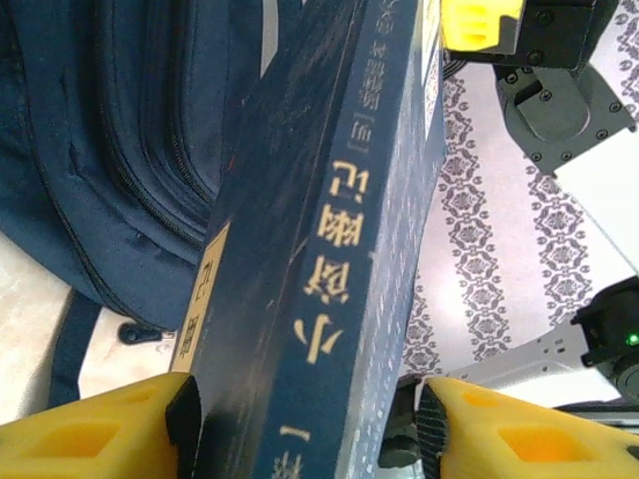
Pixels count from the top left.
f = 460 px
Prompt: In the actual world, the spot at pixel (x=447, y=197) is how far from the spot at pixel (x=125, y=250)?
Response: 59.1 cm

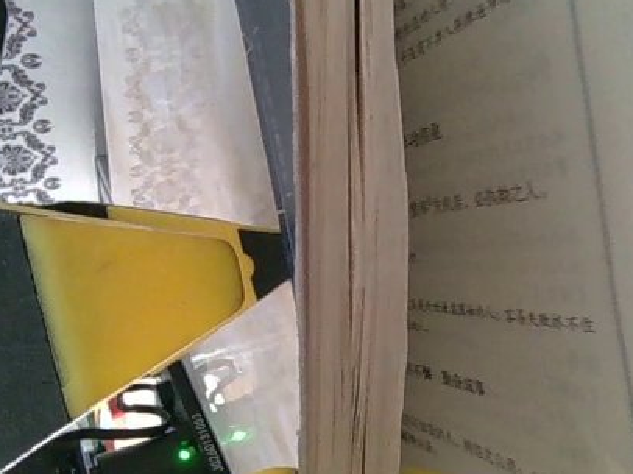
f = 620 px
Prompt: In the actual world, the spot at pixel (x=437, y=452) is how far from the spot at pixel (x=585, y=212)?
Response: 7.9 cm

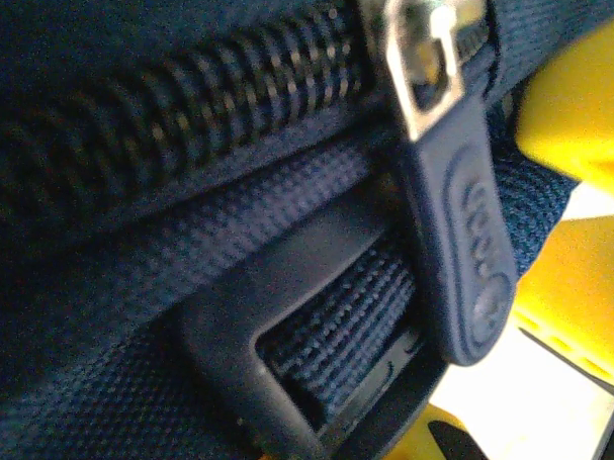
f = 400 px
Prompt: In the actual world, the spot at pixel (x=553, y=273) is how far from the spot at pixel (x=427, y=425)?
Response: 8.9 cm

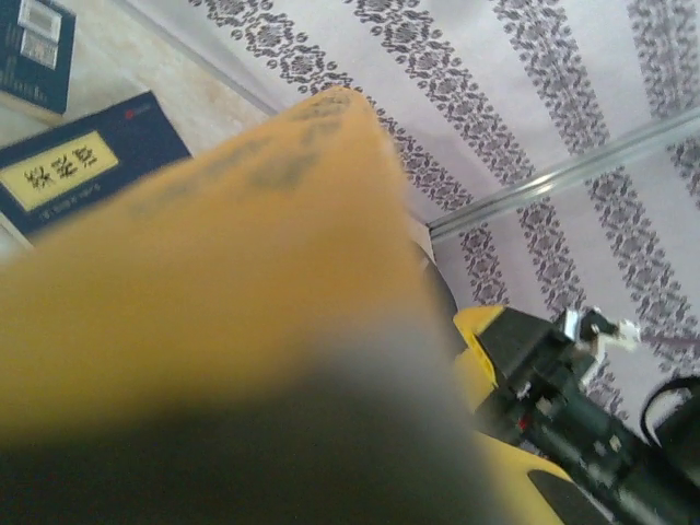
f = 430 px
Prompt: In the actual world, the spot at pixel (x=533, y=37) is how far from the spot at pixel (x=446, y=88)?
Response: 13.0 cm

